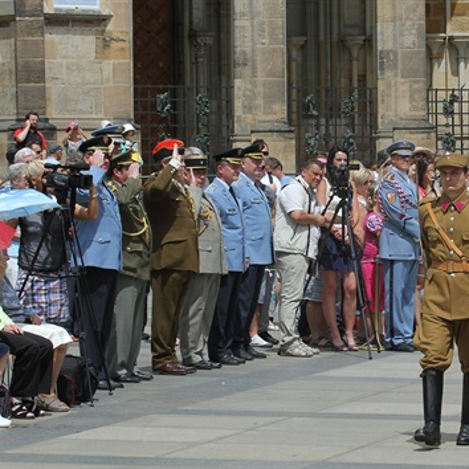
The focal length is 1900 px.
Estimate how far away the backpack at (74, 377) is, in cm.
1357.8
